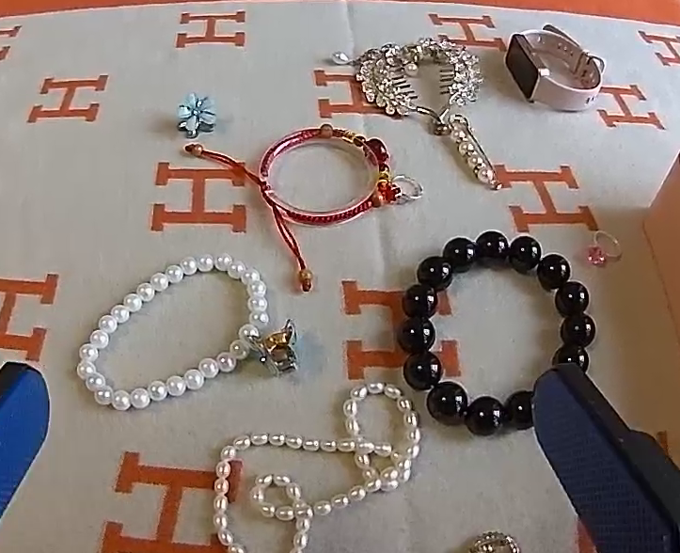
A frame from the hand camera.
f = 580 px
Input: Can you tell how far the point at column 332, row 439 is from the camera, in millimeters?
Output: 211 mm
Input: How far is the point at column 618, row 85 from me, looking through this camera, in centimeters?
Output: 34.0 cm
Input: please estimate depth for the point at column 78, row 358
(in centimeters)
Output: 22.2 cm
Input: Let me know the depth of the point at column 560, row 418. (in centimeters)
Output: 10.5 cm
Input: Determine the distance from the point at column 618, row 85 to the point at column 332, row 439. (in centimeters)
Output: 29.4 cm
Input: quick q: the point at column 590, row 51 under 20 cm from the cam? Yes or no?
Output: no
